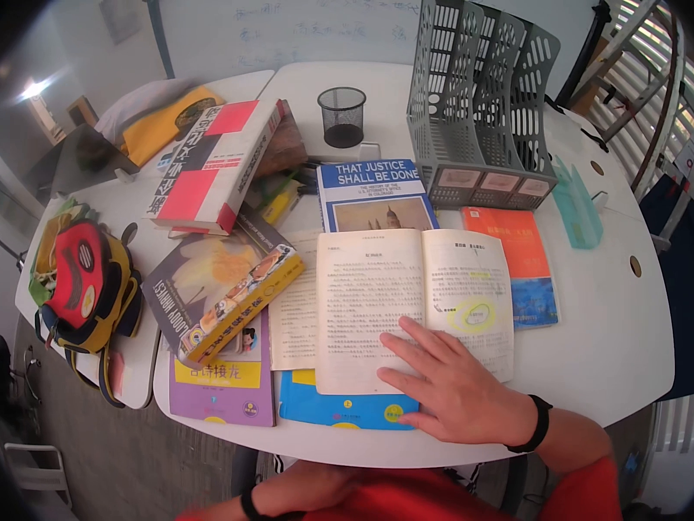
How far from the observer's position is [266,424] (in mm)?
286

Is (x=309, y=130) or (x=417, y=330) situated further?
(x=309, y=130)

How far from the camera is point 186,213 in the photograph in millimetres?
320

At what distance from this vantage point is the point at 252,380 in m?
0.313

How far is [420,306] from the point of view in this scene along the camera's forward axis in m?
0.314

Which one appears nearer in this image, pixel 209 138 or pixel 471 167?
pixel 471 167

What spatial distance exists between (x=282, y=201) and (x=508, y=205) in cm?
40.0

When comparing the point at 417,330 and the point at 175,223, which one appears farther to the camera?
the point at 175,223

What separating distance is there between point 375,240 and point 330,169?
0.168m

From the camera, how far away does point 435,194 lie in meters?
0.400

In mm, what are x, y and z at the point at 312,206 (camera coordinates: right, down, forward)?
(-60, -93, 451)

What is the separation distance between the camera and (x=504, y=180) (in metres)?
0.354

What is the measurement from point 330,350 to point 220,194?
253 mm

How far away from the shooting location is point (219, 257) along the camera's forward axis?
1.101 feet

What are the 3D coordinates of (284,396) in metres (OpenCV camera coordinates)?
(-0.082, 0.175, 0.305)

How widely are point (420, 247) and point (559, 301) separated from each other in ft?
0.879

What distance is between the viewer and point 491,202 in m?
0.405

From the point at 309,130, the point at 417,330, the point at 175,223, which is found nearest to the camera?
the point at 417,330

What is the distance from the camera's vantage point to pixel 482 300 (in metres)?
0.310

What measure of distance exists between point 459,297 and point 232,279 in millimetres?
288

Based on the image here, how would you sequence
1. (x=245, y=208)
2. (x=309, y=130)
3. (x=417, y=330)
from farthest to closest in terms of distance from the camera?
1. (x=309, y=130)
2. (x=245, y=208)
3. (x=417, y=330)

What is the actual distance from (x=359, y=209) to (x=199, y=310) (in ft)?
0.872

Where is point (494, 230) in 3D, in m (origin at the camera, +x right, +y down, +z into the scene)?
(0.245, -0.051, 0.394)
